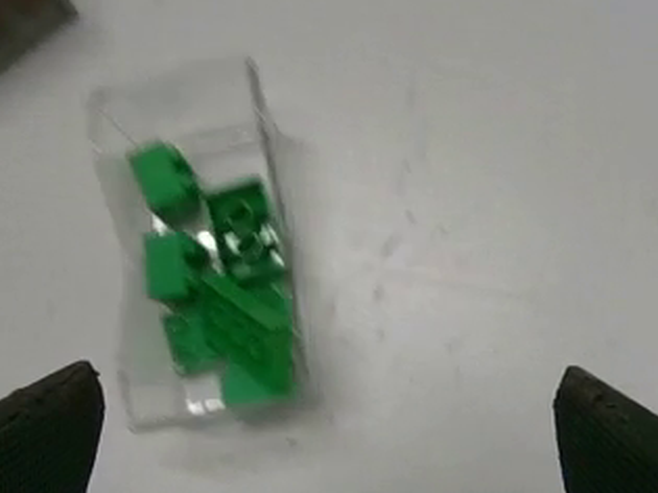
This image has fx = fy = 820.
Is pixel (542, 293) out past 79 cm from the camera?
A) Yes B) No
B) No
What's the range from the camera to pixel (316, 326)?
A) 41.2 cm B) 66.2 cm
A) 41.2 cm
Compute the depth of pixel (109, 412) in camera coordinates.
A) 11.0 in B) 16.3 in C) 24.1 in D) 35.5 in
B) 16.3 in
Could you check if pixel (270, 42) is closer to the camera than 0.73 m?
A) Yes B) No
A) Yes
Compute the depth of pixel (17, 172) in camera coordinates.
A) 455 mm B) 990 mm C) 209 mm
A) 455 mm
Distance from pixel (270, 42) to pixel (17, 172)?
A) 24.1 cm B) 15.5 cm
B) 15.5 cm
